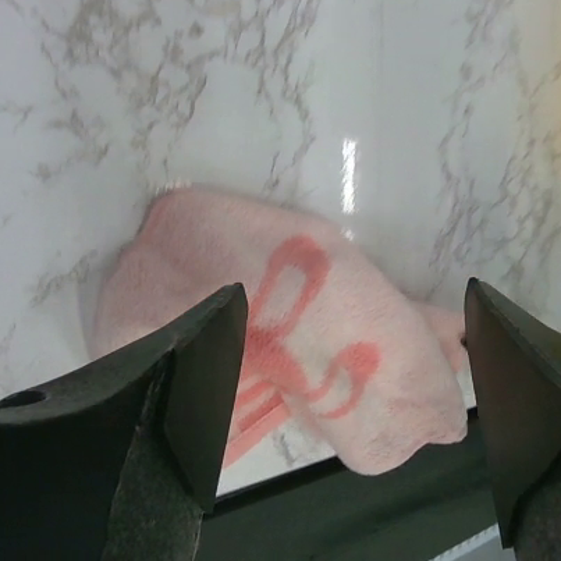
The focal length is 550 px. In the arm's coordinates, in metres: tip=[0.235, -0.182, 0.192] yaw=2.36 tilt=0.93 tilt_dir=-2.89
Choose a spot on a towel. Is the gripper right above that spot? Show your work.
Towel: pixel (345, 358)
Spot straight below the gripper: (174, 232)
Gap right in the image ≈ 0.088 m
Gap up in the image ≈ -0.080 m
Image right, in the arm's axes = (cos(yaw), sin(yaw)) = (cos(2.36), sin(2.36)) = (-0.710, 0.704)
Image up, in the arm's axes = (-sin(yaw), cos(yaw)) = (-0.704, -0.710)
Move = gap right × image right + gap up × image up = 0.088 × (-0.710, 0.704) + (-0.080) × (-0.704, -0.710) = (-0.006, 0.119) m
Goal = tip + move = (0.235, -0.182) + (-0.006, 0.119) = (0.229, -0.063) m
Distance to move = √((-0.006)² + 0.119²) = 0.119 m
Lined up (within 0.02 m)? 0.119 ≥ 0.02, so no
